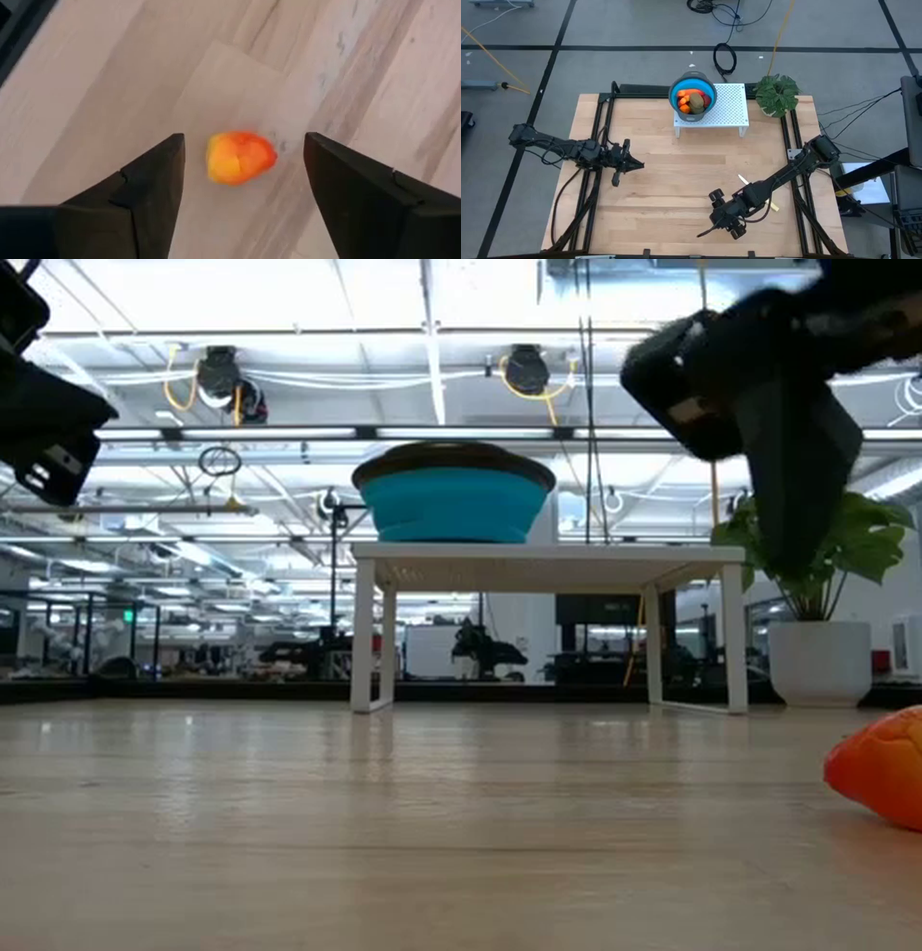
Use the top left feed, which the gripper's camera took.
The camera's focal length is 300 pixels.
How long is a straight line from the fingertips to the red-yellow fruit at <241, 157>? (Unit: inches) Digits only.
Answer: 1.3
